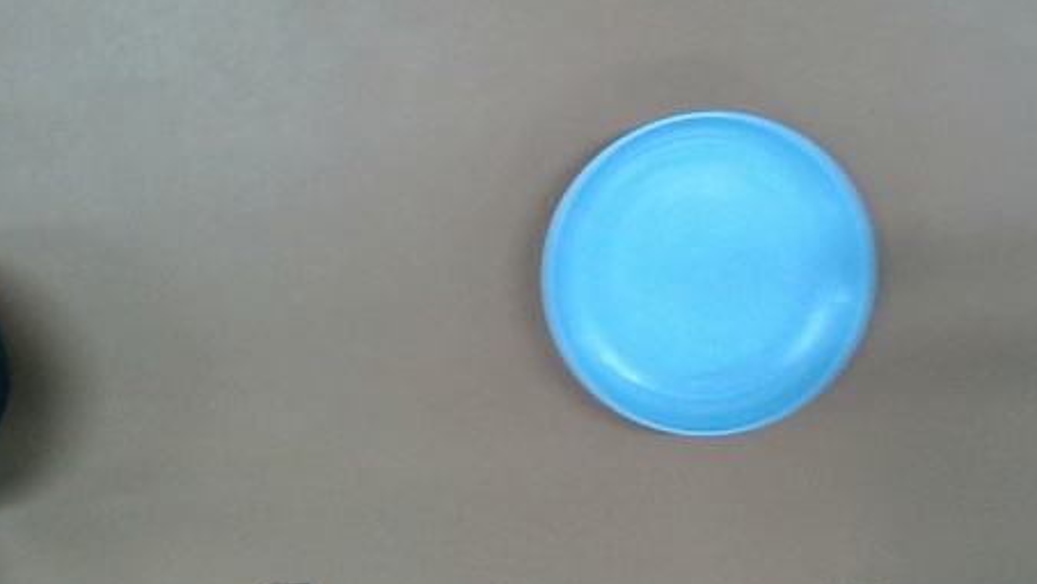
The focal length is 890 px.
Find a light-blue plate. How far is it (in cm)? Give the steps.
Location: (710, 250)
Edge pixels: (543, 273), (875, 273)
Size in pixels = 875 - 543 = 332 px
True size ≈ 20.1 cm
Depth = focal length × true size / size in pixels = 890 × 20.1 / 332 = 53.9 cm
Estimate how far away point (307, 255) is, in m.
0.545
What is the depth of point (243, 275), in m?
0.545
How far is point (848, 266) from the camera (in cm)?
54.2
